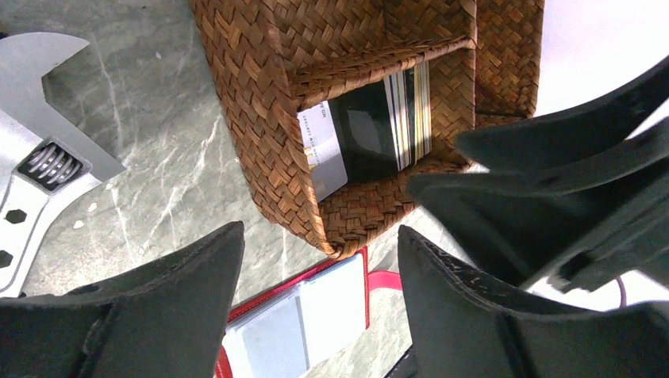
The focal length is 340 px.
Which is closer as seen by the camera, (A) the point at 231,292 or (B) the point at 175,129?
(A) the point at 231,292

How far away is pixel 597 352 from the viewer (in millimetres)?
40

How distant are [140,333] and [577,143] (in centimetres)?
21.7

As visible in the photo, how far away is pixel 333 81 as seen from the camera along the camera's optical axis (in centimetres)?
18.0

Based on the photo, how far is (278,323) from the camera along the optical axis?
269 mm

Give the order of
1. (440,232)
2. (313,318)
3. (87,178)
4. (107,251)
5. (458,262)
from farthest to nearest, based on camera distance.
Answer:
(440,232)
(313,318)
(107,251)
(87,178)
(458,262)

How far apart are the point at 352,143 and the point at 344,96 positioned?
0.119 ft

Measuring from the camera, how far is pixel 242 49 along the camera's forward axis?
0.157 metres

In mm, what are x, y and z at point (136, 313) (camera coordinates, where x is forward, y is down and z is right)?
(67, 25, -40)

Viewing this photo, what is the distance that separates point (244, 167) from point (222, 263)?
10.9 centimetres

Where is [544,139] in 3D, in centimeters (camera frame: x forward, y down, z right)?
(19.7, -2.9, 12.2)

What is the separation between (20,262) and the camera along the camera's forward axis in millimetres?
157

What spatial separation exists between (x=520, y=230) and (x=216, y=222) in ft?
0.586

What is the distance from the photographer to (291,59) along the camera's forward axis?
0.757 feet

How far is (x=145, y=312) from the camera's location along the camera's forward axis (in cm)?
7.1

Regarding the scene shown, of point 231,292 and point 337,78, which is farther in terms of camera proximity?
point 337,78

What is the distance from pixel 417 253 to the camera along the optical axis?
0.364 ft

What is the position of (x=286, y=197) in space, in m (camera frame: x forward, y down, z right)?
(0.191, 0.005, -0.027)

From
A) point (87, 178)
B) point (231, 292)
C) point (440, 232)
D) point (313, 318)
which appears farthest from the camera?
point (440, 232)

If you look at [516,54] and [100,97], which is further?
[516,54]

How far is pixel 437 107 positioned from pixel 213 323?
0.229m

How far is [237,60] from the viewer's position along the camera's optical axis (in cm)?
16.5
